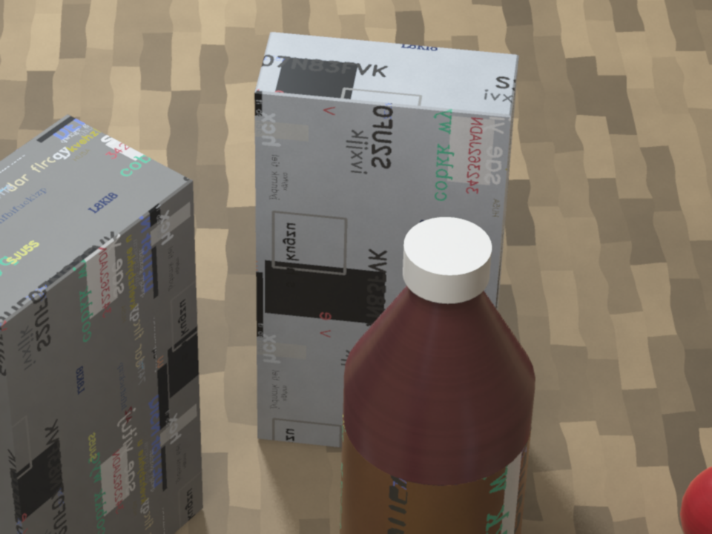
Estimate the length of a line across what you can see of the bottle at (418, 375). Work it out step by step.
Real size ≈ 6.8 cm
Edge pixels: (344, 374), (534, 379)
Size in pixels = √((534 − 344)² + (379 − 374)²) = 190 px
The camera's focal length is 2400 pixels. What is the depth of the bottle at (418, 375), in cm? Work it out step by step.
Distance = focal length × real size ÷ size in pixels = 2400 × 6.8 ÷ 190 = 85.9 cm
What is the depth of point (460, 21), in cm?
126.6
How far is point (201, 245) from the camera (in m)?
1.128
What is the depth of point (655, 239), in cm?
113.8
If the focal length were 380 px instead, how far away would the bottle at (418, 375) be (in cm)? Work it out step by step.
Distance = focal length × real size ÷ size in pixels = 380 × 6.8 ÷ 190 = 13.6 cm
